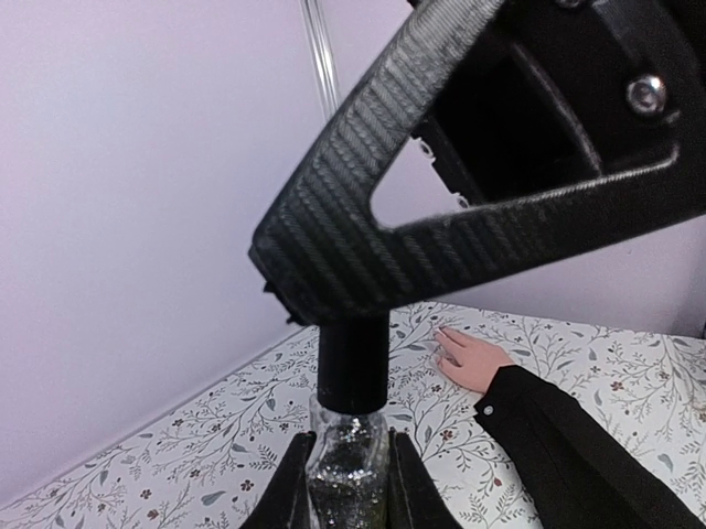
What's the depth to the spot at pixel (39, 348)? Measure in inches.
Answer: 15.8 in
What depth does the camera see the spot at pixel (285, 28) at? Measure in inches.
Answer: 26.8 in
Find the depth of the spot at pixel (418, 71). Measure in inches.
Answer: 1.7 in
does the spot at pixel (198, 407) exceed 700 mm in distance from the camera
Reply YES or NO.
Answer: NO
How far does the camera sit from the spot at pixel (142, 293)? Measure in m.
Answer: 0.528 m
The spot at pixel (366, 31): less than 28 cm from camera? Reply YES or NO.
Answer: NO
